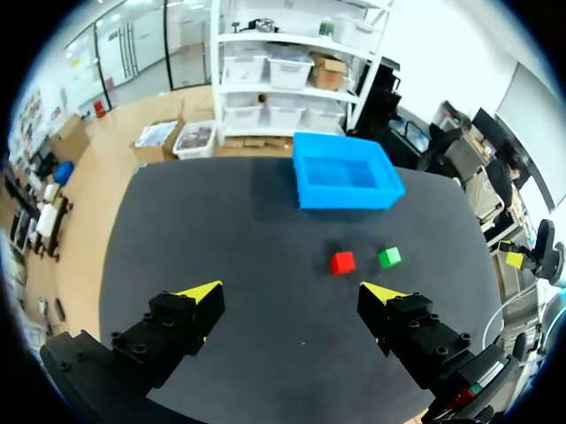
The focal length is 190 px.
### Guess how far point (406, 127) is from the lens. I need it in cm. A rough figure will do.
132 cm

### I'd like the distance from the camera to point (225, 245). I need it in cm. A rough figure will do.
30 cm

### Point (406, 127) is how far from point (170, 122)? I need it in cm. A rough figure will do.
209 cm

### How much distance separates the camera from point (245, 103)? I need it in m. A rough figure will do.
1.25 m

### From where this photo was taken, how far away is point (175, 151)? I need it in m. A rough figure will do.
1.13 m

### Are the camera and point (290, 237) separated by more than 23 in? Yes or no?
no

